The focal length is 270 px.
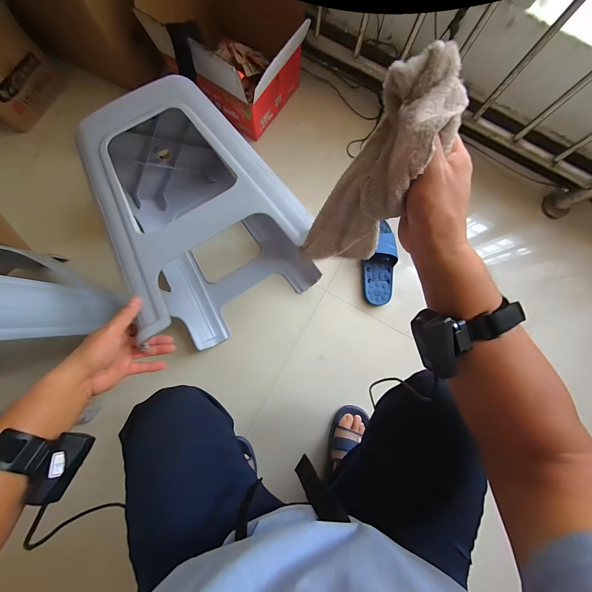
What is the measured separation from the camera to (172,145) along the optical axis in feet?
2.265

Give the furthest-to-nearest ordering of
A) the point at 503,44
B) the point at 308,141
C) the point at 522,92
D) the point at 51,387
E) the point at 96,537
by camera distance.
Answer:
the point at 308,141
the point at 522,92
the point at 503,44
the point at 96,537
the point at 51,387

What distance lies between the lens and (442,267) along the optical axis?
10.54 inches

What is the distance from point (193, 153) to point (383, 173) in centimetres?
65.1

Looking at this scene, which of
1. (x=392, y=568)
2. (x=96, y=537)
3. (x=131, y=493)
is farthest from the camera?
(x=96, y=537)

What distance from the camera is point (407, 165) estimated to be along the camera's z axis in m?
0.237

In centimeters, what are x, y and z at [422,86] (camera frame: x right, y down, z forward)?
(11.1, -18.4, 23.4)

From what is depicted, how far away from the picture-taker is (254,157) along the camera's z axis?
509mm

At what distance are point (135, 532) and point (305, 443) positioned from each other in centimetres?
46.9

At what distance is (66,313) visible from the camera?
0.504m

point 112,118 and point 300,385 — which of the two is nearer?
point 112,118

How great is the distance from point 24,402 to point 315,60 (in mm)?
1187

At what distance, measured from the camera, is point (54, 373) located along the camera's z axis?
332 millimetres

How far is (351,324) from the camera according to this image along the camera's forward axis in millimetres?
791

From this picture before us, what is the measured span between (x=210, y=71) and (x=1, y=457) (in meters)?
0.850

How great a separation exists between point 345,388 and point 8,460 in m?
0.674

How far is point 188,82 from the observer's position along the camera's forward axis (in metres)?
0.567

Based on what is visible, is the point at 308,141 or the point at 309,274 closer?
the point at 309,274

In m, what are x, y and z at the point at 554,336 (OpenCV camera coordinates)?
(1.204, 0.191, 1.239)

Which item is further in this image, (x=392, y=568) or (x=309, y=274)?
(x=309, y=274)

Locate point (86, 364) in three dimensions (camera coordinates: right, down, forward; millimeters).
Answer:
(-275, 90, 349)

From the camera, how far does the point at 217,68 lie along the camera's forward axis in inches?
25.99

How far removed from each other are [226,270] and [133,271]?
0.361 m
